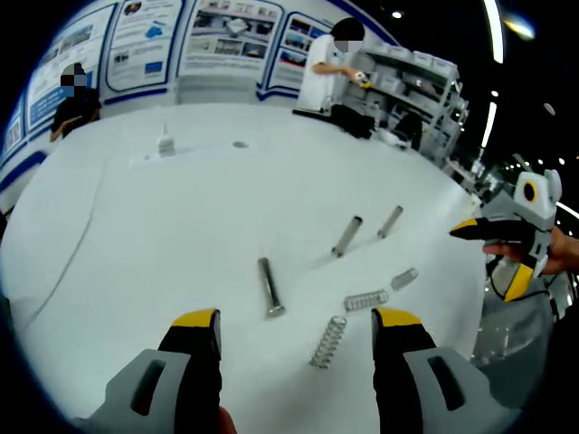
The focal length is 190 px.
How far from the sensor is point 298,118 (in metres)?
0.773

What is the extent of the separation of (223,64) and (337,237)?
2.063m

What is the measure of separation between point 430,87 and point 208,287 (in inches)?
160.36

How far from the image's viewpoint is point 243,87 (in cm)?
77.2

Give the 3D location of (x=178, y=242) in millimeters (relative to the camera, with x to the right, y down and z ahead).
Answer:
(-123, 23, 180)

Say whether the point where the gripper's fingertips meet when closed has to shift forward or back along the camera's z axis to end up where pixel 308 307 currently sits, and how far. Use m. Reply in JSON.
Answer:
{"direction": "forward", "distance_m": 0.053}

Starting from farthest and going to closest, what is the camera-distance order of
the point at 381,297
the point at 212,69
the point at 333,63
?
the point at 212,69, the point at 333,63, the point at 381,297

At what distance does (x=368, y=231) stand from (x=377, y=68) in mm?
3462

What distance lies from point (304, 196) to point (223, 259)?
16.9cm

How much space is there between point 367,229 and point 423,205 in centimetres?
29.8

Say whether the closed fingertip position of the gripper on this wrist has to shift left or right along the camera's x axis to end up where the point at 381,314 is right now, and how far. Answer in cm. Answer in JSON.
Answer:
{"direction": "right", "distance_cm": 4.6}

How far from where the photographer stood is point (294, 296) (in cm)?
17.5

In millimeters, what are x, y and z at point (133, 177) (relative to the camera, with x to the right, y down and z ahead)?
(-265, -73, 231)

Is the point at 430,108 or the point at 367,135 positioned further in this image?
the point at 430,108

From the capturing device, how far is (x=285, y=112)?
82.8cm

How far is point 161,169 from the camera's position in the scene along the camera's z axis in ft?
0.868

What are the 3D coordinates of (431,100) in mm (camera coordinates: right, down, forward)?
(2642, -2295, 2372)

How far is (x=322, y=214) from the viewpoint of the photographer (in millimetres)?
282

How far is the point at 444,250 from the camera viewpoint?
311mm

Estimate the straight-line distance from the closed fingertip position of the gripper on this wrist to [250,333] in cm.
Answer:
5.6

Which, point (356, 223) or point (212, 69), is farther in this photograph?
point (212, 69)

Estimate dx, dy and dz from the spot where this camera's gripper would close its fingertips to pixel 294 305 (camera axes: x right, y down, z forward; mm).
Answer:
(-2, 20, 52)

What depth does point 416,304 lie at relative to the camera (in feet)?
0.643

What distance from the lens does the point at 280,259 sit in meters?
0.204

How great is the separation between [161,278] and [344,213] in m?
0.266

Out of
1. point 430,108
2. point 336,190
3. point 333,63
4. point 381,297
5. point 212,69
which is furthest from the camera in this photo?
point 430,108

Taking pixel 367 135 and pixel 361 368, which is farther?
pixel 367 135
